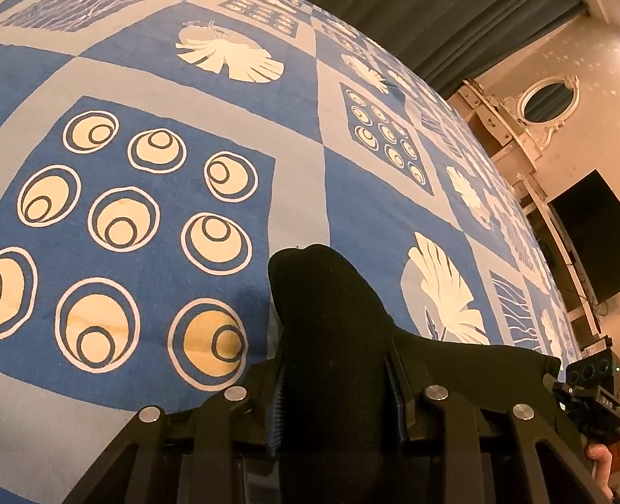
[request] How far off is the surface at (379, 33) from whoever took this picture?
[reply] around 214.2 centimetres
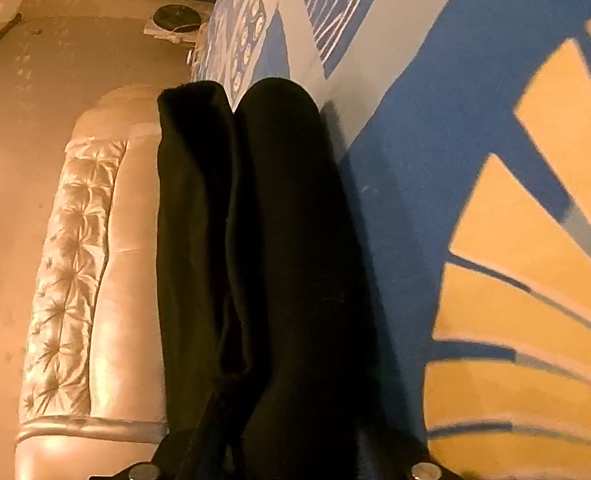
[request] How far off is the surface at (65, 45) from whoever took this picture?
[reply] around 231.2 centimetres
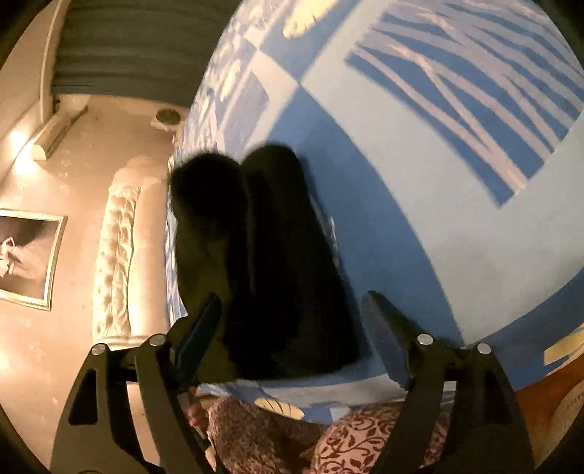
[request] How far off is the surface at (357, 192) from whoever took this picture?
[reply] around 13.4 centimetres
